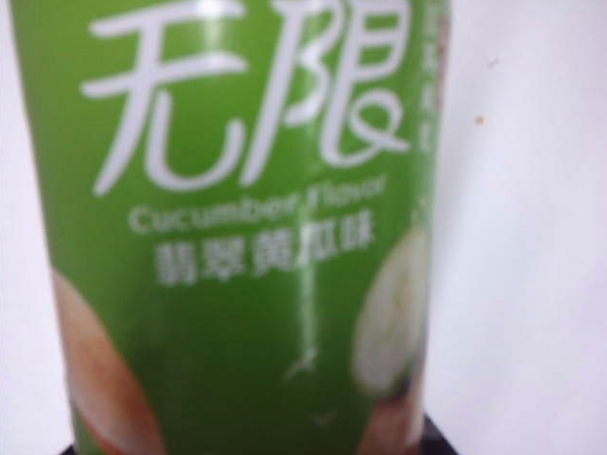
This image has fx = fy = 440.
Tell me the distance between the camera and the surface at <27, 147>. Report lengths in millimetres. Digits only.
231
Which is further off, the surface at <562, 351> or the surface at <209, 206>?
surface at <562, 351>
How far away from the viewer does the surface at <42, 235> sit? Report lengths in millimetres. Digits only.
239
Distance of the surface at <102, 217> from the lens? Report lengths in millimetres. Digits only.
56
